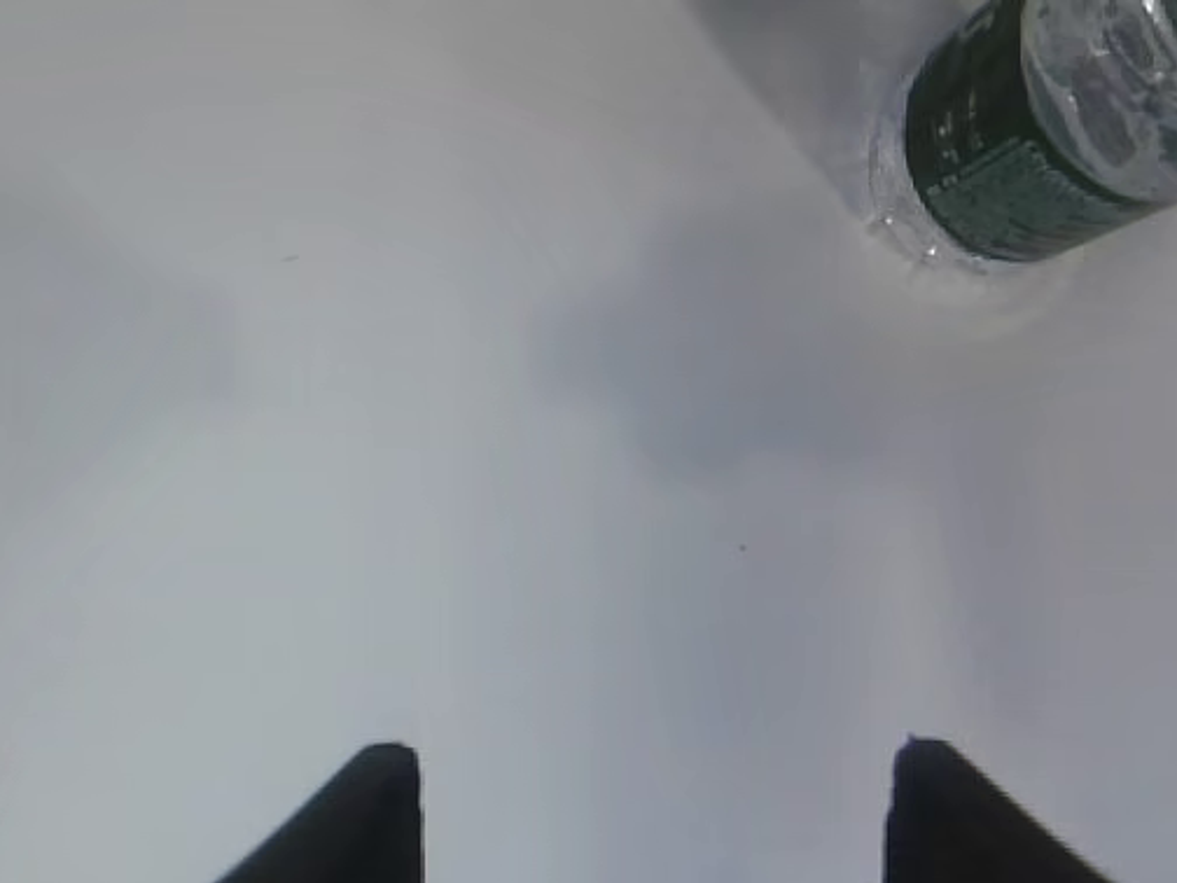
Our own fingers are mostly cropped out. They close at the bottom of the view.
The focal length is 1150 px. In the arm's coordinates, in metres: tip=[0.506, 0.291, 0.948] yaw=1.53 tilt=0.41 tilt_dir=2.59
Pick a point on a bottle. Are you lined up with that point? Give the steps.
Bottle: at (1063, 117)
Spot straight below the gripper: (501, 651)
Offset right in the image ≈ 0.103 m
Offset up in the image ≈ 0.116 m
Image right, in the arm's axes = (cos(yaw), sin(yaw)) = (cos(1.53), sin(1.53)) = (0.041, 0.999)
Image up, in the arm's axes = (-sin(yaw), cos(yaw)) = (-0.999, 0.041)
Move = offset right · image right + offset up · image up = 0.103 · (0.041, 0.999) + 0.116 · (-0.999, 0.041) = (-0.112, 0.108) m
New position = tip + move = (0.506, 0.291) + (-0.112, 0.108) = (0.394, 0.399) m
Length of the move = √((-0.112)² + 0.108²) = 0.156 m
Lined up (within 0.02 m)? 0.156 ≥ 0.02, so no
